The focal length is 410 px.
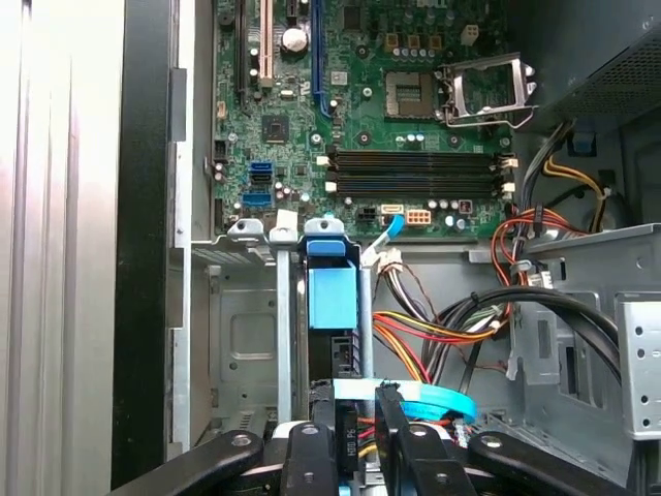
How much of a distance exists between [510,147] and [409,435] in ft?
1.016

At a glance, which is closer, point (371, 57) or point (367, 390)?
point (367, 390)

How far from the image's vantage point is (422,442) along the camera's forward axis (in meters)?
0.102

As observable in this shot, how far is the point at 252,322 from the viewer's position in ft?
1.092

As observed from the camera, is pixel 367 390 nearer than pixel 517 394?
Yes

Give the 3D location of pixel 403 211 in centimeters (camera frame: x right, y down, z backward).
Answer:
(5.9, -3.4, -33.3)

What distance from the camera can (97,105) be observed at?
1.122ft

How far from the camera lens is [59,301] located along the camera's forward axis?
325mm

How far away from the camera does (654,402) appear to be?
0.184 metres

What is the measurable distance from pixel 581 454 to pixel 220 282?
0.286 meters

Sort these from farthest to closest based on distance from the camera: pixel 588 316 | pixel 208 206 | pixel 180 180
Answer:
pixel 208 206
pixel 588 316
pixel 180 180

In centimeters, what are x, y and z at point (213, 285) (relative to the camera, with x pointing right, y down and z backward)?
(-9.5, 2.6, -33.2)

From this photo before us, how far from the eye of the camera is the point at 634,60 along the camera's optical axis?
24.8 centimetres

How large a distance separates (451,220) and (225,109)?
0.203 metres

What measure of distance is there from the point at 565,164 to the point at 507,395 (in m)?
0.209

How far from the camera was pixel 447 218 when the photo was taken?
0.329 metres

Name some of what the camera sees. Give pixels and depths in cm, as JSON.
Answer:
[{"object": "disk", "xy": [335, 295], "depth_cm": 18.2}]

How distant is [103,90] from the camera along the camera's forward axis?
344mm
